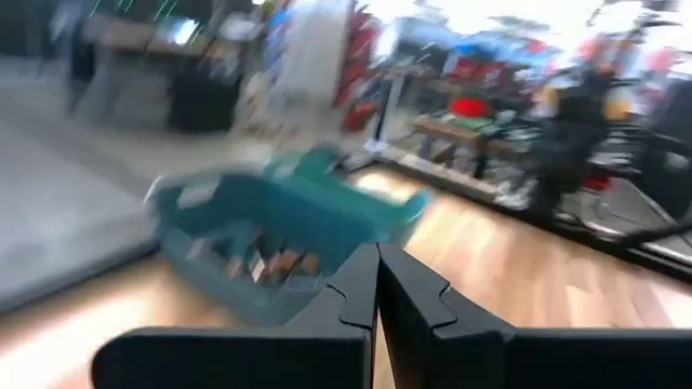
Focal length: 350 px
Work out which of point 436,346 and point 42,22 is closer to the camera.
[A] point 42,22 [B] point 436,346
B
please estimate depth for point 342,48
[A] 188.5 inches [B] 116.3 inches [C] 71.8 inches
A
Looking at this photo, what's the depth of point 341,251?
[A] 9.6 inches [B] 6.4 inches [C] 21.0 inches [D] 14.2 inches
D
In this image, which is closer: point 433,97 or point 406,291?
[A] point 433,97 [B] point 406,291
B
Checking: how far is point 42,22 from point 406,291?
[A] 364.2 inches [B] 176.8 inches
B
Camera-to-point 314,170 range?
[A] 11.0 inches [B] 21.1 inches [C] 3.0 inches [D] 5.8 inches
B
how far apart point 436,346 and point 341,251
[A] 12.0 inches [B] 6.3 inches
A
